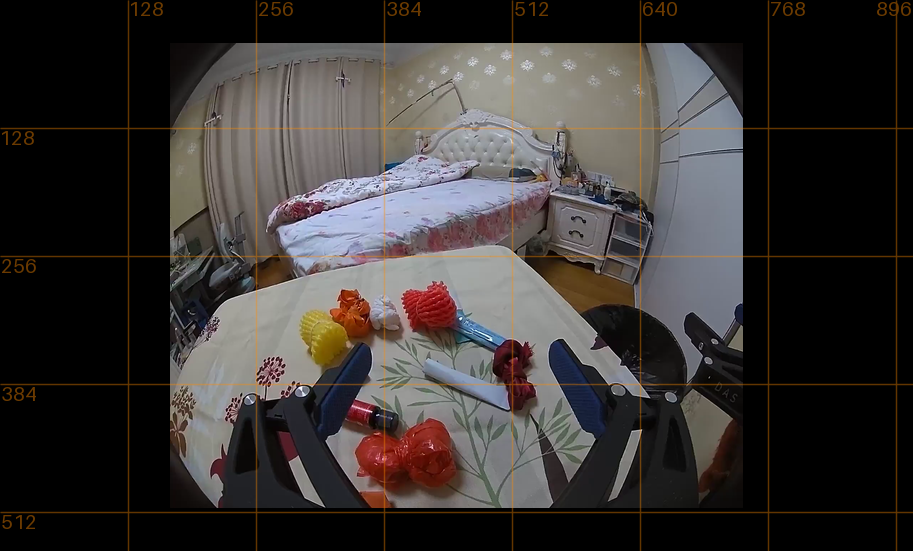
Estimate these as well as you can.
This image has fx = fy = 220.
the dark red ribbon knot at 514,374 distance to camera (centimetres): 18.6
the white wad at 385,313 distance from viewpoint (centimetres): 25.0
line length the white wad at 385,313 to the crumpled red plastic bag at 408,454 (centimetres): 16.7
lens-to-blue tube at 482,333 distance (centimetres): 24.7
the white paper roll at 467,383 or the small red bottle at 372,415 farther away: white paper roll
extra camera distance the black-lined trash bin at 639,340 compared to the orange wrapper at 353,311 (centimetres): 11.2
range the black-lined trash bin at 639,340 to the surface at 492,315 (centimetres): 37.8
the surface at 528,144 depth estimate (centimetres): 169.6
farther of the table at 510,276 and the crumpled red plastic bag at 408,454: table
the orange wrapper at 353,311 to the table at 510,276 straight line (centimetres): 25.3
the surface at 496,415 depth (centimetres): 17.1
